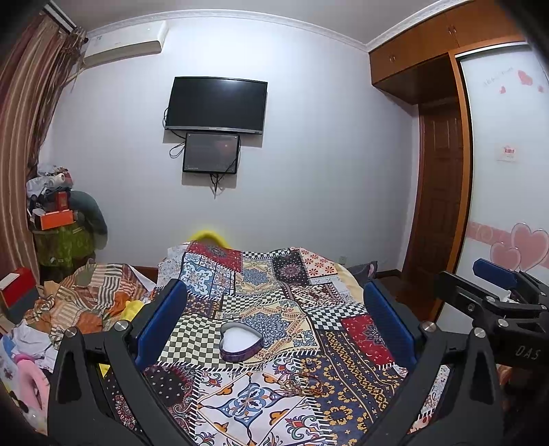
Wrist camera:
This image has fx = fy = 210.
Operator: From where this photo was taken, how far away is the point at (175,99)? Answer in metres.
Robot: Around 1.23 metres
Operator: From where this photo was taken, how far away is the TV at pixel (216,104)? Answer in metres.
Robot: Around 1.32 metres
Operator: From where this photo was taken, how far away is the purple heart-shaped tin at pixel (240,346)? Answer in metres.
Robot: Around 0.39 metres
Operator: From where this photo was taken, how far away is the wooden door at pixel (438,206)? Answer in metres.
Robot: Around 1.63 metres
Operator: From where this photo was taken, how far away is the patchwork bedspread at pixel (357,329)? Answer in metres.
Robot: Around 0.46 metres
Operator: From where this photo was taken, how far away is the point at (171,91)? Answer in metres.
Robot: Around 1.21 metres
Operator: I'm trying to tell which is farther from the camera, the point at (124,123) or the point at (450,177).
Robot: The point at (450,177)
Operator: The point at (298,99) nearer to the lens than the point at (405,189)? Write 1 for yes and 0 for no.
Robot: 1
